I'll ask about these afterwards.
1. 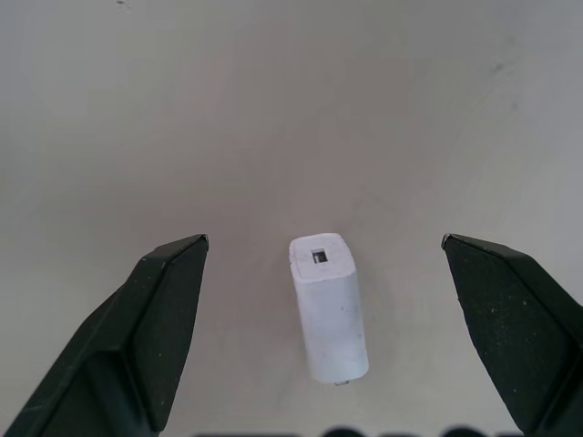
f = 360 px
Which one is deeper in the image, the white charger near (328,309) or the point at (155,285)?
white charger near (328,309)
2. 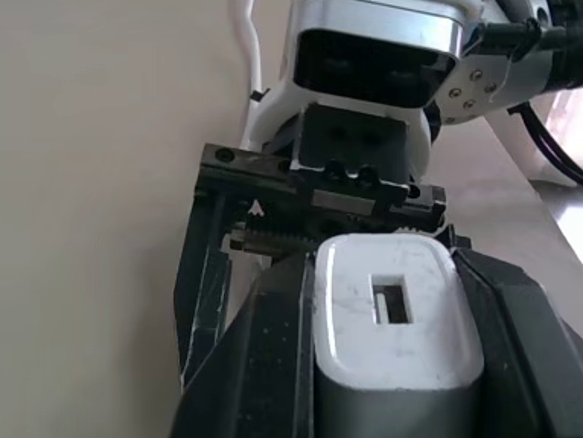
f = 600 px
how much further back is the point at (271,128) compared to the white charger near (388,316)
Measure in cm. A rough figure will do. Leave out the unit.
13
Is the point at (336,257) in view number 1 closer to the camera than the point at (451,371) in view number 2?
no
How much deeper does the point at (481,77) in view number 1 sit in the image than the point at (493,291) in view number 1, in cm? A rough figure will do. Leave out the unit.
5
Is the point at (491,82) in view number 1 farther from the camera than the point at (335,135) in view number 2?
no
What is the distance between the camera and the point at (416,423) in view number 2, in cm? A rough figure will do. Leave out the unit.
7
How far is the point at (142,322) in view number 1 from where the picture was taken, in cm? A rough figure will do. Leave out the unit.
6
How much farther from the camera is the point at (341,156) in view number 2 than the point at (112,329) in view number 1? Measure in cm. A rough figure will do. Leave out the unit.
11
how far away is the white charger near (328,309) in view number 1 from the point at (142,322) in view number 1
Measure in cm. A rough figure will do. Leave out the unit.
8
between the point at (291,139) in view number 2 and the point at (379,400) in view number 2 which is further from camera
point at (291,139) in view number 2
